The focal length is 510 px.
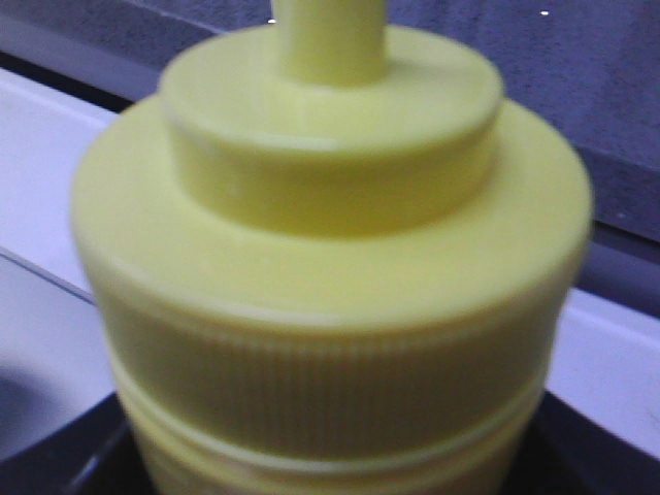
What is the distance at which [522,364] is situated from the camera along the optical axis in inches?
2.96

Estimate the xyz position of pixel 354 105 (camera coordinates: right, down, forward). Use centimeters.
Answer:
(0.3, -1.6, 6.2)

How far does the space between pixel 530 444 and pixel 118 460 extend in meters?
0.059

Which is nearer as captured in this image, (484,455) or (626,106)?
(484,455)

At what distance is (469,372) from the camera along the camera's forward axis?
60 mm

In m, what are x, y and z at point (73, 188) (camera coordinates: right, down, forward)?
(-0.031, -0.006, 0.064)

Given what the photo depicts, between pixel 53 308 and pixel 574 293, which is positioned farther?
pixel 574 293

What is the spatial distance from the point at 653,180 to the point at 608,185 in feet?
0.062

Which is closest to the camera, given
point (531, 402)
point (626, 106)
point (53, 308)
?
point (531, 402)

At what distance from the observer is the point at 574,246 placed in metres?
0.080

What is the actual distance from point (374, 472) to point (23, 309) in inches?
8.45

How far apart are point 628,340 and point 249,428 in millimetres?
292

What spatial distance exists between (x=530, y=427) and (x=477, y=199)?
35 millimetres

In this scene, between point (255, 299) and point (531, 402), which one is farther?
point (531, 402)

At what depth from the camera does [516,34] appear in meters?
0.335

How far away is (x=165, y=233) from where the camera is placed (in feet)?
0.195

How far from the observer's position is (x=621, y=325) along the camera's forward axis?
297 millimetres

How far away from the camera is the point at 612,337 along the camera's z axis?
29.0cm

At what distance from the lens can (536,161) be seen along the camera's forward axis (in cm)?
8.1

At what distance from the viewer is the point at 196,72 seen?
68mm

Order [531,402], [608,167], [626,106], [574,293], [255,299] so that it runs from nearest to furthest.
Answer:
[255,299] → [531,402] → [608,167] → [626,106] → [574,293]

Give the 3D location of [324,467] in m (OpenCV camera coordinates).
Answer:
(0.000, 0.029, 0.065)

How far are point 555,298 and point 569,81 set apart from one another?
258 millimetres
